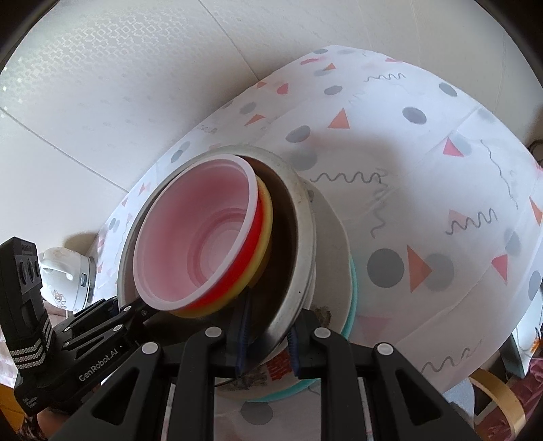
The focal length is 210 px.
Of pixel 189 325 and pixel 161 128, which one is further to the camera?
pixel 161 128

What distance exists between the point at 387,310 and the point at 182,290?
0.159 meters

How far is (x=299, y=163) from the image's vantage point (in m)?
0.209

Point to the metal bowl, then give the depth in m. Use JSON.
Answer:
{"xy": [298, 238], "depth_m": 0.102}

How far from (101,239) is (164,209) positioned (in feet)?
1.271

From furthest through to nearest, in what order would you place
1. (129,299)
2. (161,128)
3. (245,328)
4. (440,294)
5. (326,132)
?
(161,128) → (326,132) → (129,299) → (440,294) → (245,328)

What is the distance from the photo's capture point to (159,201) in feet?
0.523

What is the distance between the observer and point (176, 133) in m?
0.370

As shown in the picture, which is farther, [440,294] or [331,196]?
[331,196]

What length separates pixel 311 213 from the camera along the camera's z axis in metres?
0.105

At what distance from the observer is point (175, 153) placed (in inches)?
13.64

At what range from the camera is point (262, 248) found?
0.112 meters

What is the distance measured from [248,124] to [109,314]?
29.8 cm

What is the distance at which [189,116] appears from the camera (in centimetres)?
35.6

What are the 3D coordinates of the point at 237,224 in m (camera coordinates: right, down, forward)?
(-0.023, -0.009, 0.162)

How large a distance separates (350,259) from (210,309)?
90 mm

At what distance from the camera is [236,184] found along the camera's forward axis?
0.481 feet

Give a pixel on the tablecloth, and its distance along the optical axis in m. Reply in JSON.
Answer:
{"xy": [424, 163], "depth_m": 0.149}

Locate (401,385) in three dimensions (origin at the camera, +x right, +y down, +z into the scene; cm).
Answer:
(4.7, 5.3, 4.8)
